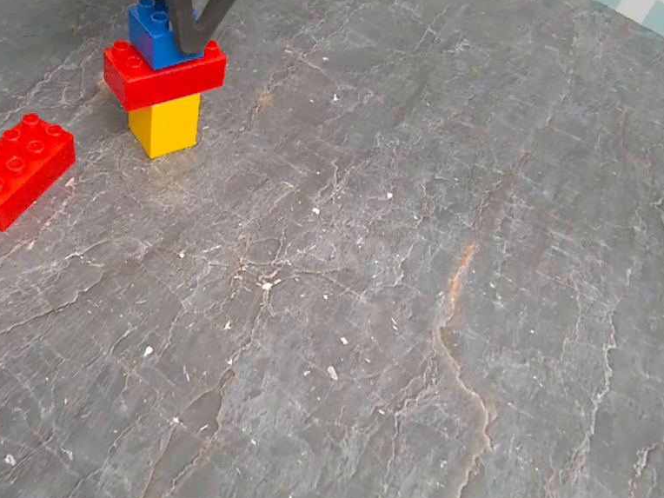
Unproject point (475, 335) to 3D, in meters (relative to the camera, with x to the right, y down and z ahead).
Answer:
(0.071, 0.041, 0.322)

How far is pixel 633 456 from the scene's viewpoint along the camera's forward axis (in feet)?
0.992

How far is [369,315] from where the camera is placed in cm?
31.0

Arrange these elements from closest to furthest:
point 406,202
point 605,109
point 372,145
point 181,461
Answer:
1. point 181,461
2. point 406,202
3. point 372,145
4. point 605,109

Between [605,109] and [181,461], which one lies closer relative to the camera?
[181,461]

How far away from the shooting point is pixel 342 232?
1.125 ft

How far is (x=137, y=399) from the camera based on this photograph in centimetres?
24.7

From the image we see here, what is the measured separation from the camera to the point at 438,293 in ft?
1.093

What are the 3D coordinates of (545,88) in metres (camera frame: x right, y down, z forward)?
(0.165, -0.122, 0.504)

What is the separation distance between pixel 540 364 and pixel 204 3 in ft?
0.806

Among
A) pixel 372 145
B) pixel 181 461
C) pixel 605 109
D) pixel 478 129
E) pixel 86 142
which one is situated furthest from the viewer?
pixel 605 109

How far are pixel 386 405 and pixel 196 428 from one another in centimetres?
8.8

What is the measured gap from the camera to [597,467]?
293 mm

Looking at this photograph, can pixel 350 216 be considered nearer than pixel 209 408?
No

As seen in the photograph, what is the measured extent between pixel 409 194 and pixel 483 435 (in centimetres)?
14.6

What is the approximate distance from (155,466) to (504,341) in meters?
0.187

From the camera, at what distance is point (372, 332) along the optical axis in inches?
11.98

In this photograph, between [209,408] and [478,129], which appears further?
[478,129]

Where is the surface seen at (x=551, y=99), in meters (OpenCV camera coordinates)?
(0.167, -0.112, 0.494)

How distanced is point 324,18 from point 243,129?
0.167m

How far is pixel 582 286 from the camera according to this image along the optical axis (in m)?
0.366

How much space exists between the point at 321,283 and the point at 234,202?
0.226 feet

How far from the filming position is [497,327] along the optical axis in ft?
1.079
